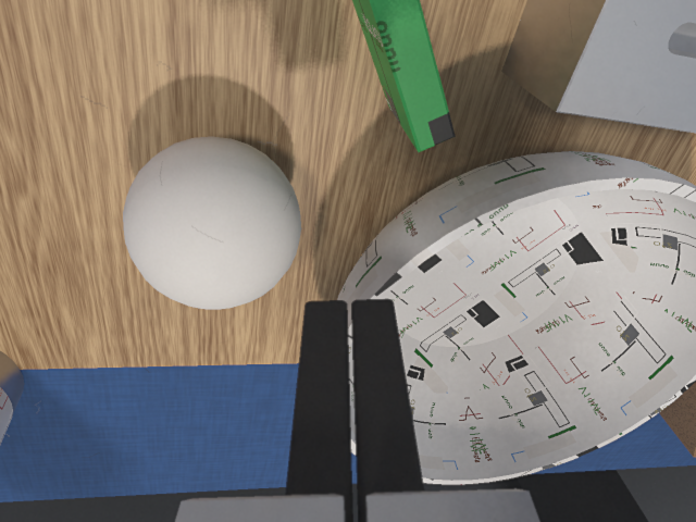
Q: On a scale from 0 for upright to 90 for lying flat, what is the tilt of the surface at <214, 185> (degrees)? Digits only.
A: 35
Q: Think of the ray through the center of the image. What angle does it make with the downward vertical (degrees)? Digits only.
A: 39
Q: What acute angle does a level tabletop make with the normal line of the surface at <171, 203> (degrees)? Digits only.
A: 40
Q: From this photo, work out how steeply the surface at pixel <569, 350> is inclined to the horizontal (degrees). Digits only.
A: 49
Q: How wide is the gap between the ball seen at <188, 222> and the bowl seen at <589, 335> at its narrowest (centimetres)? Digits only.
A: 2.1
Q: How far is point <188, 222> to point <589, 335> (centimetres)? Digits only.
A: 20.4
